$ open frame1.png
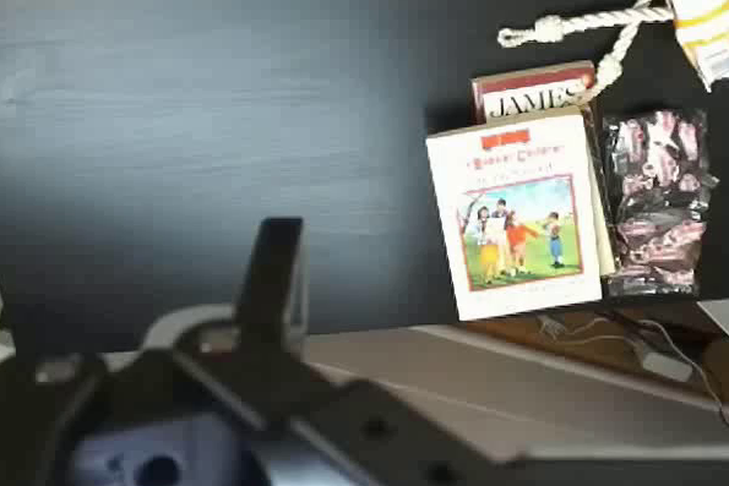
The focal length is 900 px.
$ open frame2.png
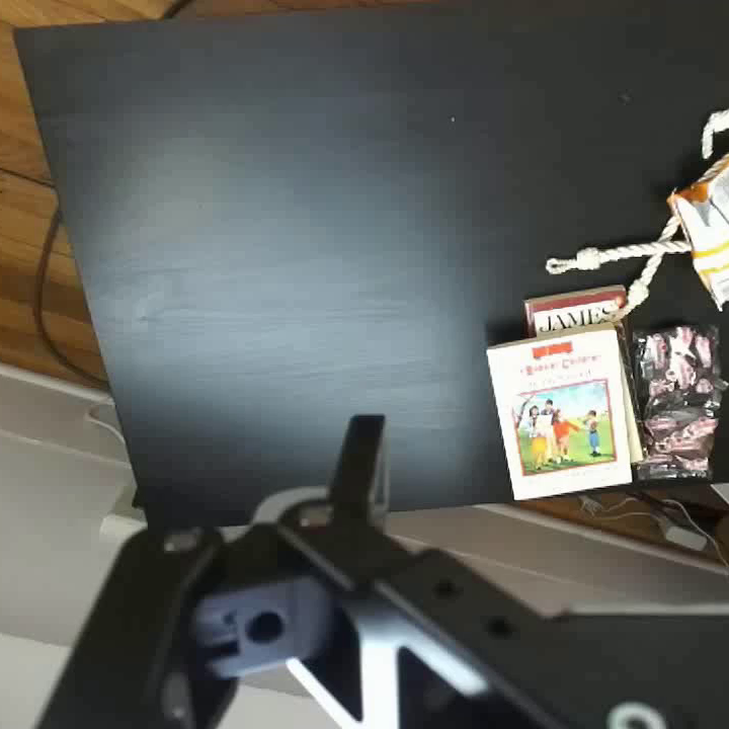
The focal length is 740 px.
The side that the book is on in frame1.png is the right.
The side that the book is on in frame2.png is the right.
